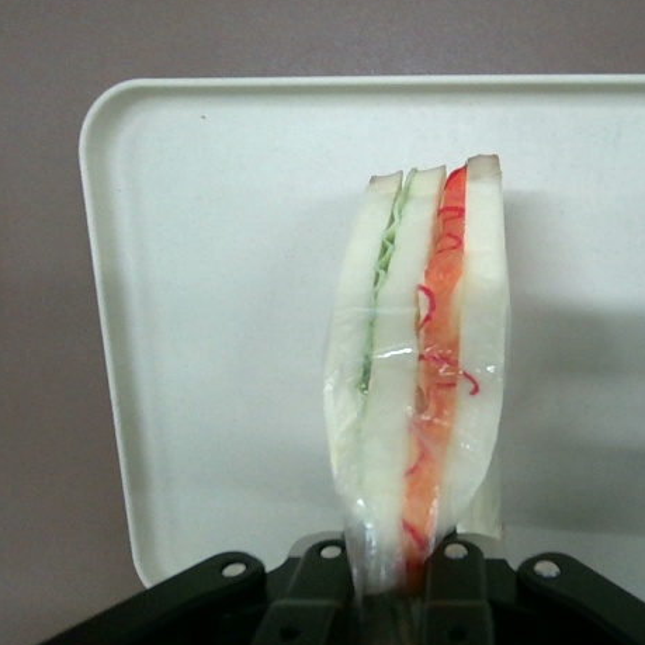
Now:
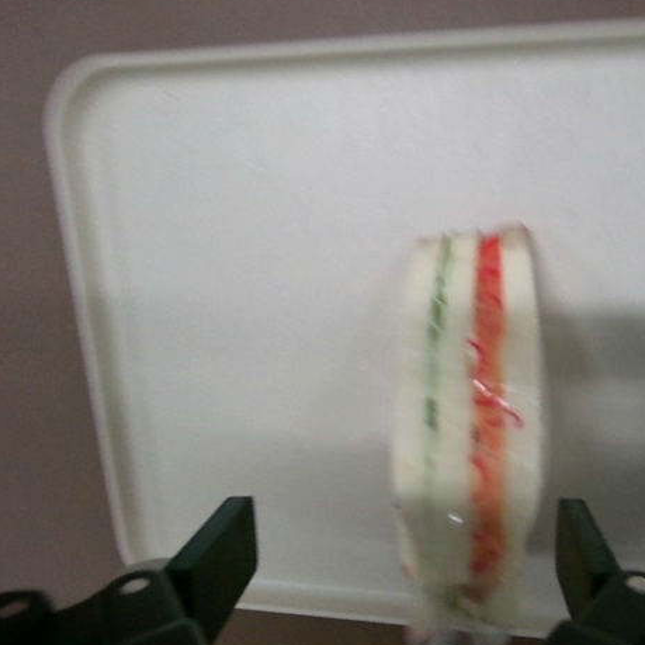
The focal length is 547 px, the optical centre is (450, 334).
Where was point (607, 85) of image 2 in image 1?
[636, 126]
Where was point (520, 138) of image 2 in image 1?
[549, 173]
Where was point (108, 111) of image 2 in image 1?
[140, 128]
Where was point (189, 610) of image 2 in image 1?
on the gripper
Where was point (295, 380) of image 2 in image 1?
[317, 398]
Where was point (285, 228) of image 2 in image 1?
[313, 250]
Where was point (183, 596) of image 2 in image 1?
on the gripper
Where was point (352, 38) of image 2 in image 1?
[387, 69]
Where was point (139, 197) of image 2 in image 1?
[167, 214]
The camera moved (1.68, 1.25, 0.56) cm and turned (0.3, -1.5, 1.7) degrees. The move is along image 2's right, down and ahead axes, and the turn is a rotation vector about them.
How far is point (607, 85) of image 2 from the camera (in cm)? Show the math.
Match in image 1: (636, 126)
Lens distortion: small
Without the rotation = (636, 126) rotated by (-0.3, 1.5, -1.7) degrees = (645, 122)
Disparity in x = 645 − 607 = 38 px
Pixels from centre = 645 − 450 = 195 px
Depth = (focal length × move right − pixels from centre × move ahead) ÷ disparity = (547 × 1.68 − 195 × 0.56) ÷ 38 = (918.96 − 109.2) ÷ 38 = 809.76 ÷ 38 = 21.3 cm
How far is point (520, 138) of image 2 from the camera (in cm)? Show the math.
Match in image 1: (549, 173)
Lens distortion: small
Without the rotation = (549, 173) rotated by (-0.3, 1.5, -1.7) degrees = (559, 172)
Disparity in x = 559 − 520 = 39 px
Pixels from centre = 559 − 450 = 109 px
Depth = (focal length × move right − pixels from centre × move ahead) ÷ disparity = (547 × 1.68 − 109 × 0.56) ÷ 39 = (918.96 − 61.04) ÷ 39 = 857.92 ÷ 39 = 22.0 cm
